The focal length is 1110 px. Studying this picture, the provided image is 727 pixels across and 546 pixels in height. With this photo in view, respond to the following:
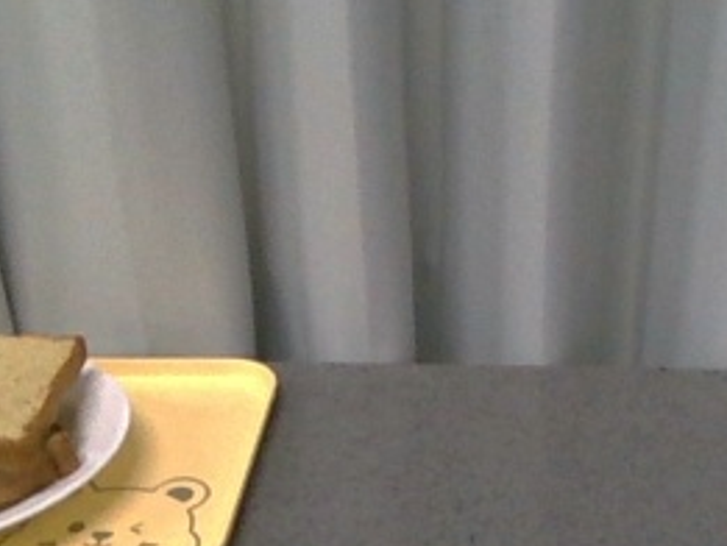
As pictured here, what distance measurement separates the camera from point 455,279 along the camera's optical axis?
0.766 meters

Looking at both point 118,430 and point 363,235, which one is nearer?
point 118,430

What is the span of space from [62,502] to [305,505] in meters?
0.133

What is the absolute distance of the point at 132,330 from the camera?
2.495ft

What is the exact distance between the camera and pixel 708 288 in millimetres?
721

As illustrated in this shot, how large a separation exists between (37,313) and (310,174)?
219 mm

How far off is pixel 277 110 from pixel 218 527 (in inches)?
10.58

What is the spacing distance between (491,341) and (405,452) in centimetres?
14.5

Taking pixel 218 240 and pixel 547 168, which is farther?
pixel 218 240

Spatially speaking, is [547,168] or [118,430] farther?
[547,168]

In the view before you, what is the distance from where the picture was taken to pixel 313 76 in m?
0.690

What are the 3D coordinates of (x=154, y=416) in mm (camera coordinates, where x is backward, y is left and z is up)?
(-697, 128, -90)

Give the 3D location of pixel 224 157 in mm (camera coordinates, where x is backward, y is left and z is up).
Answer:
(-725, 86, 71)

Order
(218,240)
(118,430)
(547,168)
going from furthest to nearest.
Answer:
(218,240) → (547,168) → (118,430)

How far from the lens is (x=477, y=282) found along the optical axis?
757 mm

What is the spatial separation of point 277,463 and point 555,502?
165 millimetres

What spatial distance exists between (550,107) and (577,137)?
0.098 feet

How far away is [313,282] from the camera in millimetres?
749

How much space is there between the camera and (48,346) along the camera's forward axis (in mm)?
620

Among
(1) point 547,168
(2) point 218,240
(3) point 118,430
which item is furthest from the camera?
(2) point 218,240

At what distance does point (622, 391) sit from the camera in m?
0.707

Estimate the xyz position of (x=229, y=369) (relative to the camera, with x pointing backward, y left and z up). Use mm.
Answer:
(-735, 86, -64)

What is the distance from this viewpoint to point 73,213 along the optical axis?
73.5cm
